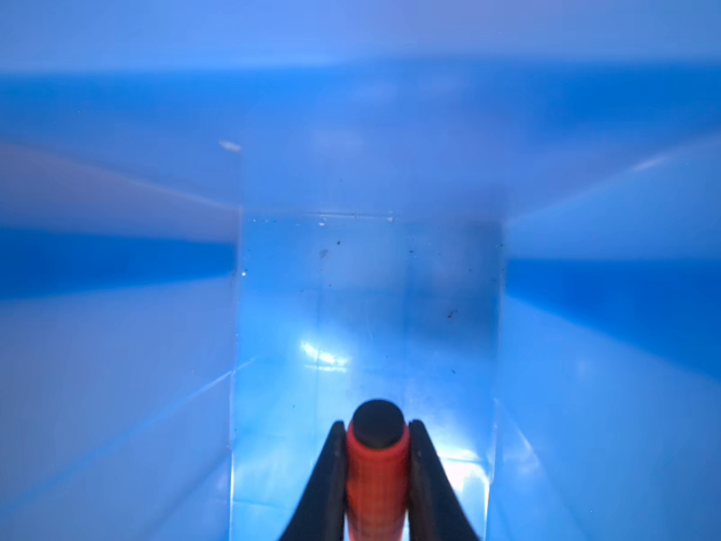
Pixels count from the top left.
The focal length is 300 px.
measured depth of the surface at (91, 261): 3.4 inches.
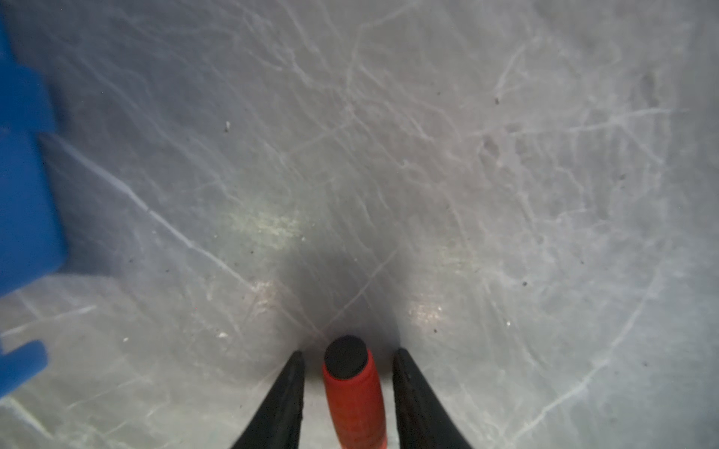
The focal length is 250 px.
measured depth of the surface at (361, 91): 3.0 inches.
